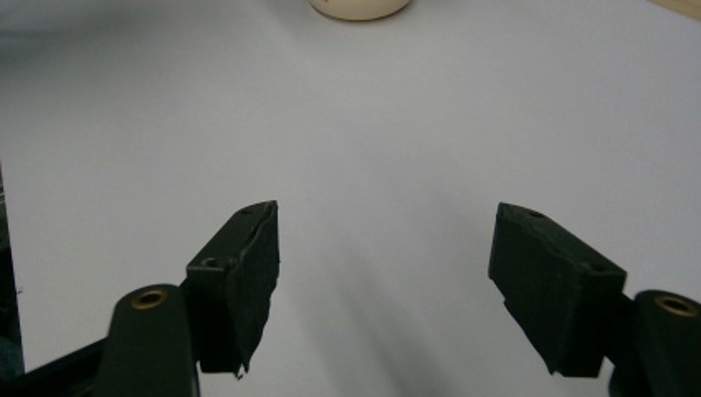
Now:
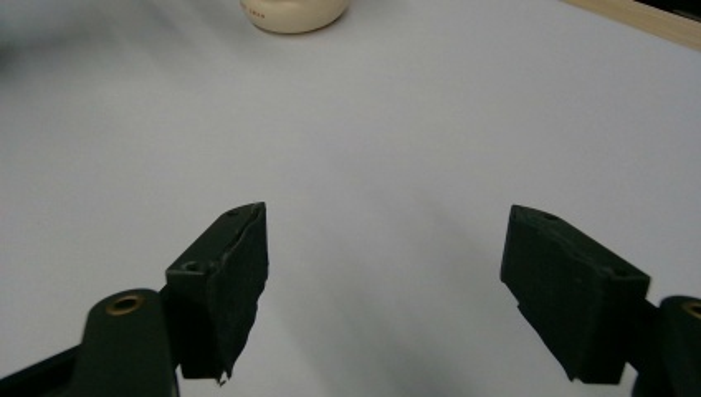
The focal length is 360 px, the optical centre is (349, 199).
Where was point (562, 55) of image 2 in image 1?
[657, 65]
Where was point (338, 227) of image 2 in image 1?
[398, 238]
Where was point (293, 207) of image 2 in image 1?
[351, 211]
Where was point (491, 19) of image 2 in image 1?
[574, 18]
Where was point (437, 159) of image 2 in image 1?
[509, 173]
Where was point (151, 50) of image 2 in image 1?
[207, 28]
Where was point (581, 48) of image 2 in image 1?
[680, 58]
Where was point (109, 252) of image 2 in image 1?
[159, 240]
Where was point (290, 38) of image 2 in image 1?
[351, 26]
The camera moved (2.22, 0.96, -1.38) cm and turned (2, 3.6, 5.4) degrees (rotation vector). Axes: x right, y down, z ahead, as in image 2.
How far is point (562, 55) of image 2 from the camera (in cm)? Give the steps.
Match in image 1: (657, 65)
Lens distortion: small
With the camera's turn undone = (657, 65) rotated by (-2, -3.6, -5.4) degrees = (604, 60)
Shift in x = 604 − 562 = 42 px
Pixels from centre = 604 − 349 = 255 px
Depth = (focal length × move right − pixels from centre × move ahead) / shift = (360 × 2.22 − 255 × (-1.38)) / 42 = (799.2 − (-351.9)) / 42 = 1151.1 / 42 = 27.4 cm
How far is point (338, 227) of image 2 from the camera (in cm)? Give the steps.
Match in image 1: (398, 238)
Lens distortion: small
With the camera's turn undone = (398, 238) rotated by (-2, -3.6, -5.4) degrees = (379, 247)
Shift in x = 379 − 338 = 41 px
Pixels from centre = 379 − 349 = 30 px
Depth = (focal length × move right − pixels from centre × move ahead) / shift = (360 × 2.22 − 30 × (-1.38)) / 41 = (799.2 − (-41.4)) / 41 = 840.6 / 41 = 20.5 cm
